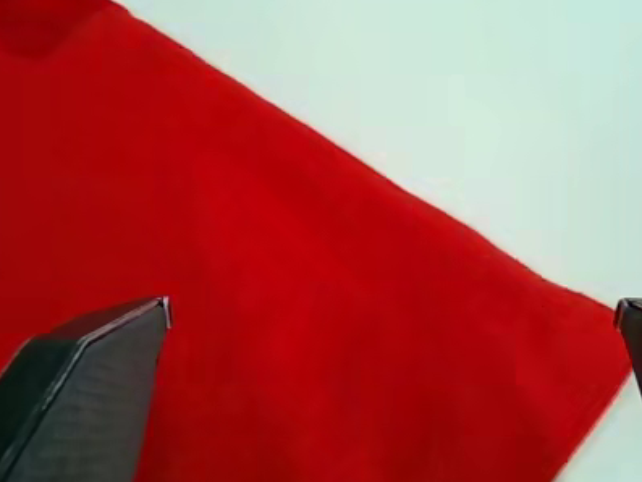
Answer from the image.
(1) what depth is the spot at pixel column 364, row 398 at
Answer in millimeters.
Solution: 121 mm.
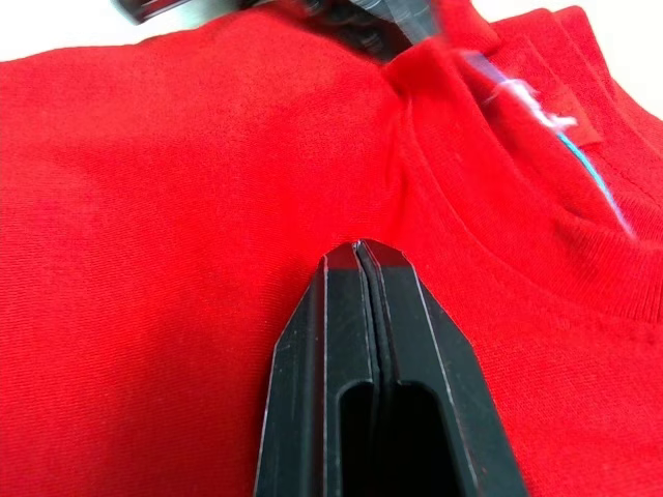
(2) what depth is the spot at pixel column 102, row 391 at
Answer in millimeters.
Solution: 76 mm.
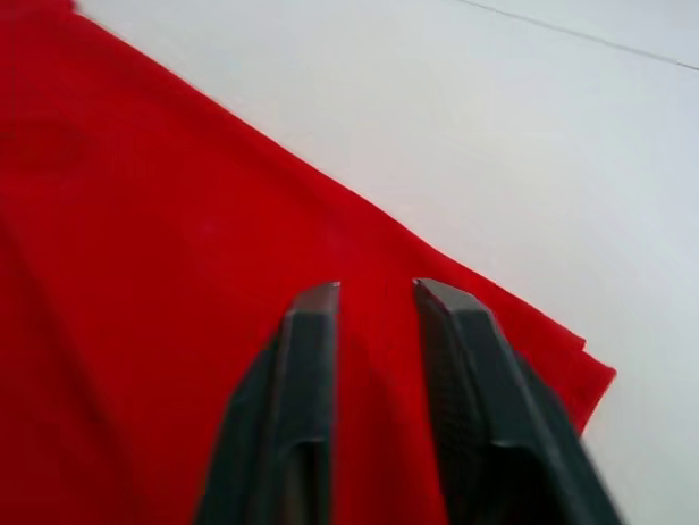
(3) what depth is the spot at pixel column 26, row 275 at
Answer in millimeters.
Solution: 132 mm.
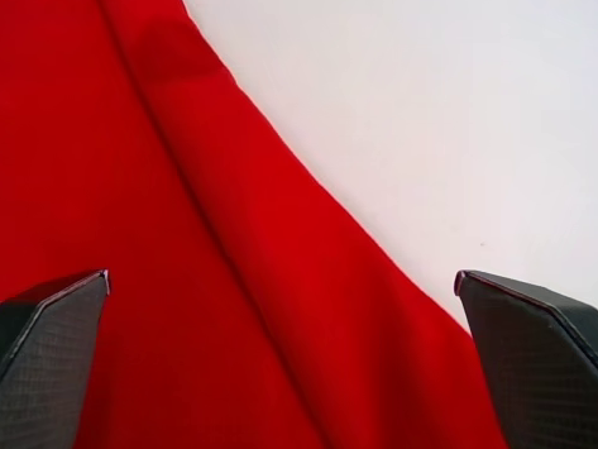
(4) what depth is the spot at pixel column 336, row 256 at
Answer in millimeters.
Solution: 144 mm.
